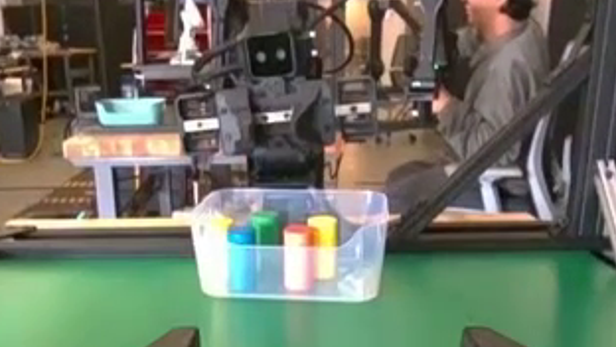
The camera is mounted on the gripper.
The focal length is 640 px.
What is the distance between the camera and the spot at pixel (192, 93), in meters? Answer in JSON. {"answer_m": 0.618}
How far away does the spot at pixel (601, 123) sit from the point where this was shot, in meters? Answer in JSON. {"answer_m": 0.752}
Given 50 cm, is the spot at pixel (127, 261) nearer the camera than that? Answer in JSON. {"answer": false}
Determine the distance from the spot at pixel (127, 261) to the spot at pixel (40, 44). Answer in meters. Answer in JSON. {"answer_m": 4.587}
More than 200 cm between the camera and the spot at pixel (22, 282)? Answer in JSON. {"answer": false}
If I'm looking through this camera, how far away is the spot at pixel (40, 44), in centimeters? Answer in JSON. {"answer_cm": 482.3}
